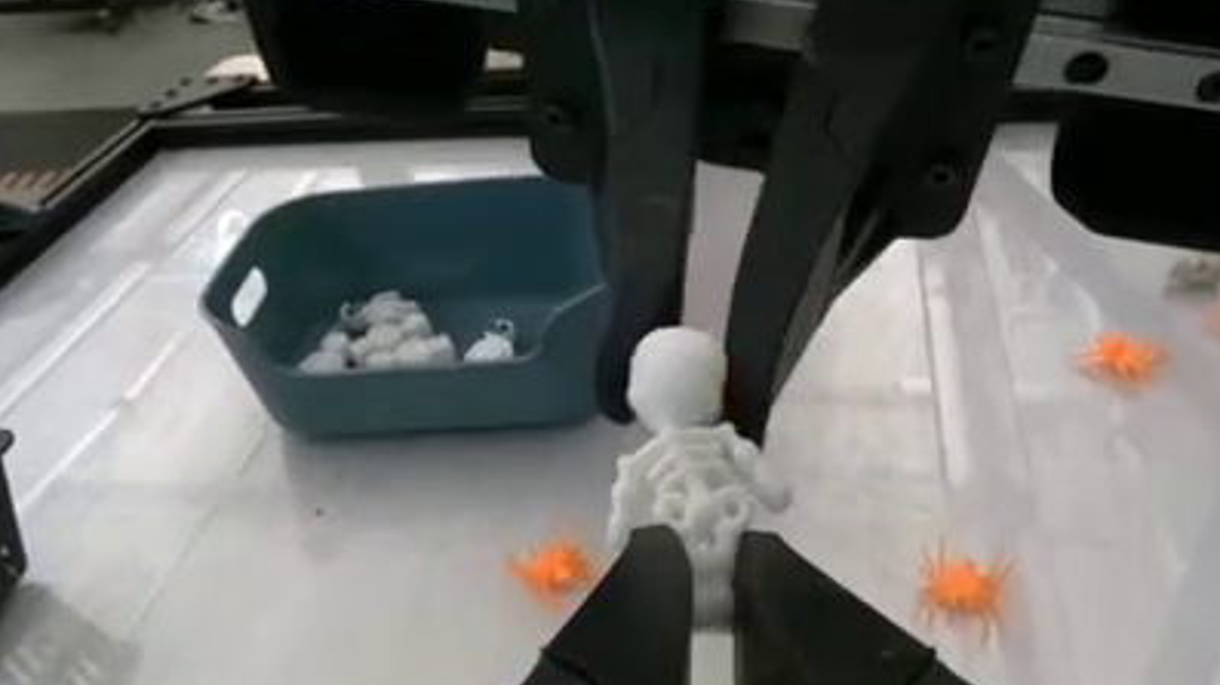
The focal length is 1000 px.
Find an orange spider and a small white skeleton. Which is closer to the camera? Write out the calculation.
Orange spider: pixel (963, 582), depth ≈ 29.8 cm
Small white skeleton: pixel (696, 483), depth ≈ 11.3 cm
Comparison: 11.3 < 29.8
Answer: small white skeleton
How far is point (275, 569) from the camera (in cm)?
33.3
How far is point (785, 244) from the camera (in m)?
0.126
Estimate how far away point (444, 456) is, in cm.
36.9
